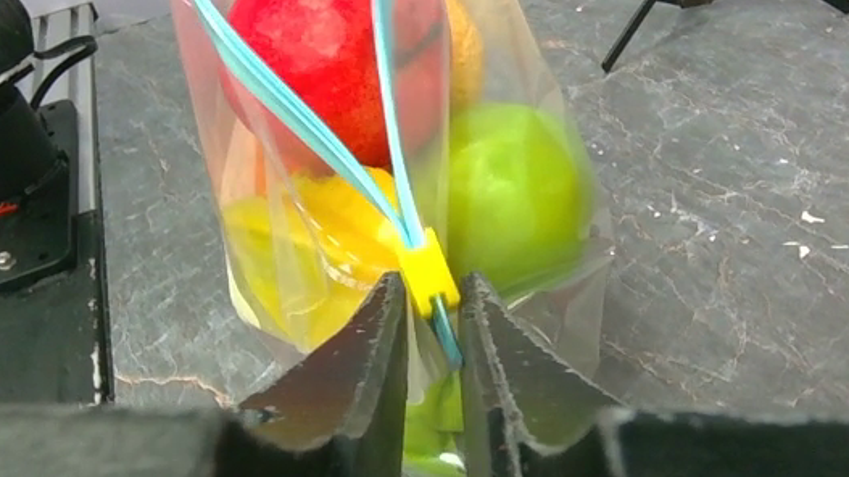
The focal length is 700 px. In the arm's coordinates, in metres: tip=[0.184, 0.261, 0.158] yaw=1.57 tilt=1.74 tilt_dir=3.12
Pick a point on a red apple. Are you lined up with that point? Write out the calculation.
Red apple: at (303, 5)
Spot straight below the gripper: (432, 283)
Gap right in the image: about -0.038 m
Gap up in the image: about 0.098 m
Image right, in the arm's axes = (cos(yaw), sin(yaw)) = (cos(1.57), sin(1.57)) = (0.001, 1.000)
Image up, in the arm's axes = (-sin(yaw), cos(yaw)) = (-1.000, 0.001)
Move = gap right * image right + gap up * image up = -0.038 * (0.001, 1.000) + 0.098 * (-1.000, 0.001) = (-0.098, -0.038) m
New position = tip + move = (0.184, 0.261) + (-0.098, -0.038) = (0.086, 0.223) m
Length of the move = sqrt((-0.098)^2 + (-0.038)^2) = 0.105 m
Lined up (within 0.02 m)? 0.105 >= 0.02, so no
